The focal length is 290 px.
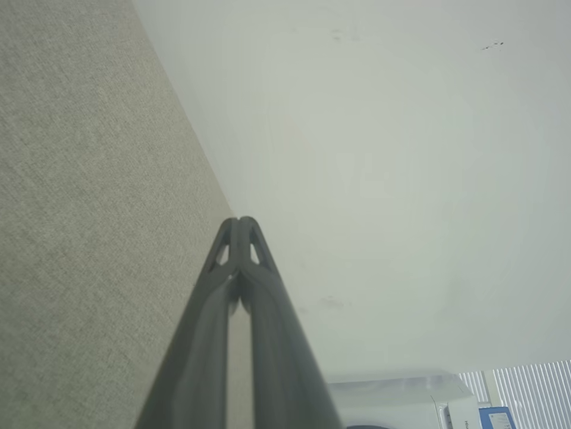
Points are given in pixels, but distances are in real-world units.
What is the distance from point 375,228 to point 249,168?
354 millimetres

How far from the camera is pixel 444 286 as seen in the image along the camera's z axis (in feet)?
2.948

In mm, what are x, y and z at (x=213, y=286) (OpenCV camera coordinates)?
(-19, 19, 75)

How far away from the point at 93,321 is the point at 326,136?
1.785 ft

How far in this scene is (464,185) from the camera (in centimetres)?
69.7

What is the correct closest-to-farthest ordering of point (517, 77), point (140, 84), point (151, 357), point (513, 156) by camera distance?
point (151, 357)
point (140, 84)
point (517, 77)
point (513, 156)

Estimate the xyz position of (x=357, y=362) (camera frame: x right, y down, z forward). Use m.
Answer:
(0.261, 0.537, 1.101)

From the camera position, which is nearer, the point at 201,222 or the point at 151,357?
the point at 151,357

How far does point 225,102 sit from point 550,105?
635 millimetres

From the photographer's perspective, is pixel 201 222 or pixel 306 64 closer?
pixel 201 222

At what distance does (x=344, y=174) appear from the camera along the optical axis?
67.2 centimetres

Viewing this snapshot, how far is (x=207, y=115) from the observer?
0.579 meters

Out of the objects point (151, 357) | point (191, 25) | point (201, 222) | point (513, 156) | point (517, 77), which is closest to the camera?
point (151, 357)

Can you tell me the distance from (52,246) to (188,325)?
141 mm

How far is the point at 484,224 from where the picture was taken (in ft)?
2.516

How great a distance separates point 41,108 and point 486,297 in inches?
41.70

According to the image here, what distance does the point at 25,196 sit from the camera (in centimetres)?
13.9

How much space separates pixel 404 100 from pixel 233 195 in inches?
16.15

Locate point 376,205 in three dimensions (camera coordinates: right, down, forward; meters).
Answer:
(0.217, -0.022, 0.726)

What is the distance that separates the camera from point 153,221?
245 millimetres

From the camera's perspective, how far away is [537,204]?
733 millimetres

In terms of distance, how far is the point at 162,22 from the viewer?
0.477 meters

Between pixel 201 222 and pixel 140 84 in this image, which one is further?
pixel 201 222
